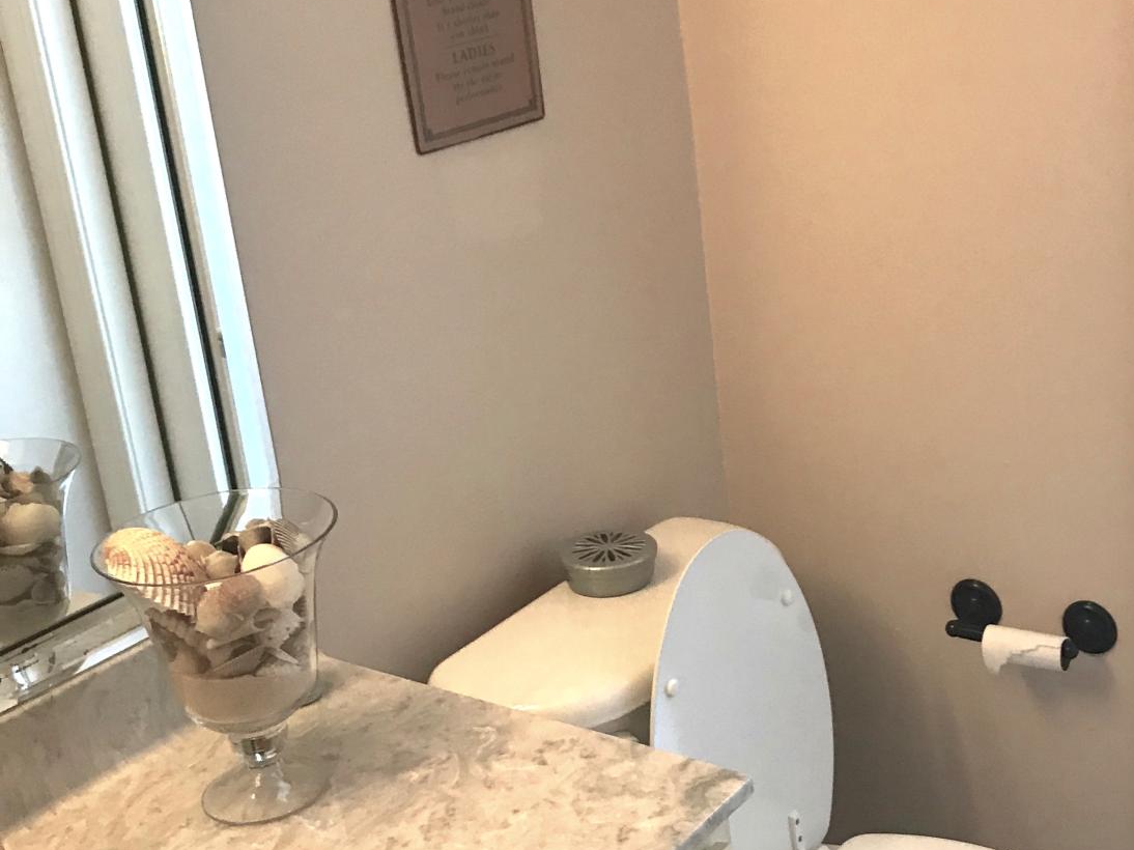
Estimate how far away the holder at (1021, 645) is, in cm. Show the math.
Endpoints: (948, 619), (1114, 649)
Actual size ≈ 20.7 cm
Size in pixels = √((1114 − 948)² + (649 − 619)²) = 169 px
Focal length ≈ 1680 px
Distance = focal length × actual size / size in pixels = 1680 × 20.7 / 169 = 205.8 cm
